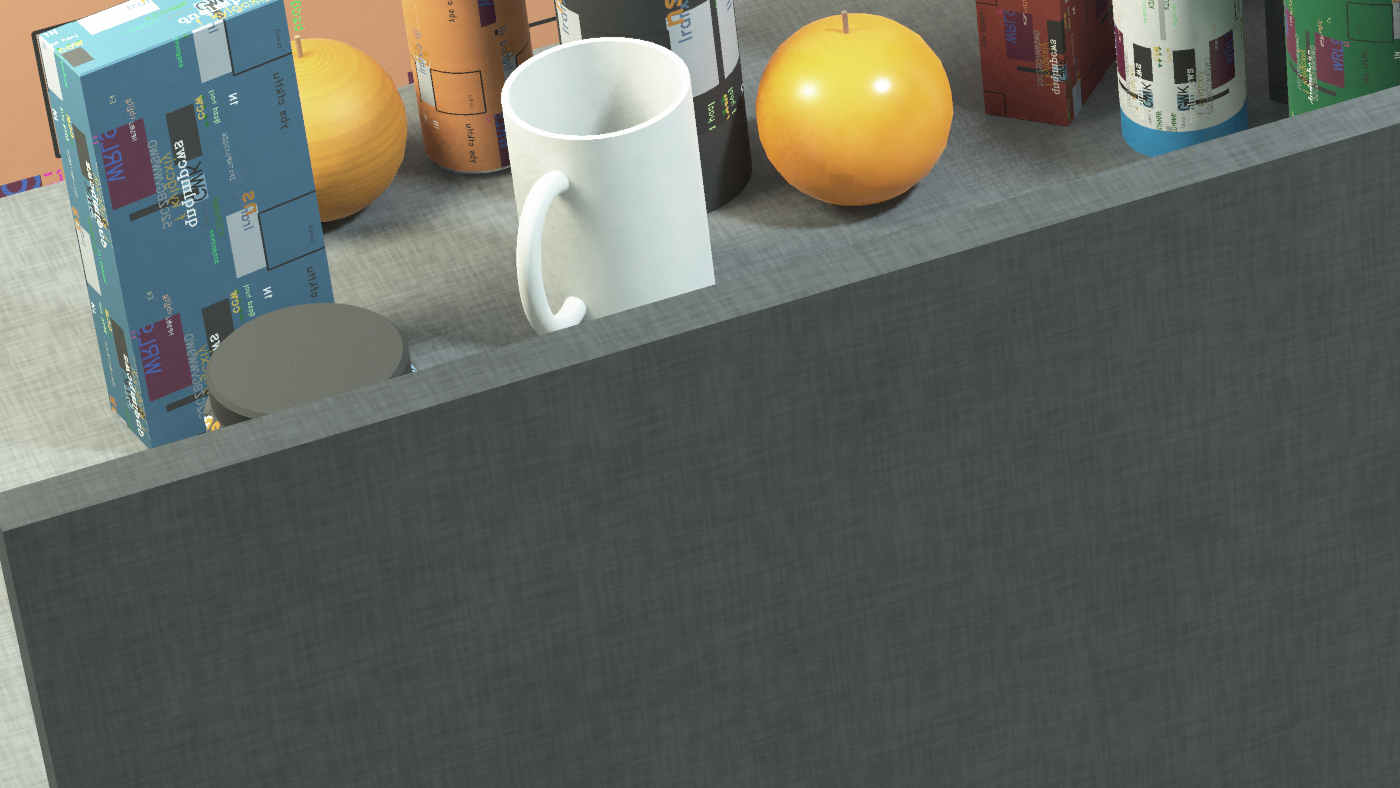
Please determine how far apart the box located at column 183, row 190 and the mug located at column 605, row 180 are.
It comes to 17 cm.
the camera and the box located at column 183, row 190 less than 100 cm apart? Yes or no?
no
Now determine: the point at column 360, row 787 or the point at column 284, row 195, which is farther from the camera?
The point at column 284, row 195, I'd say.
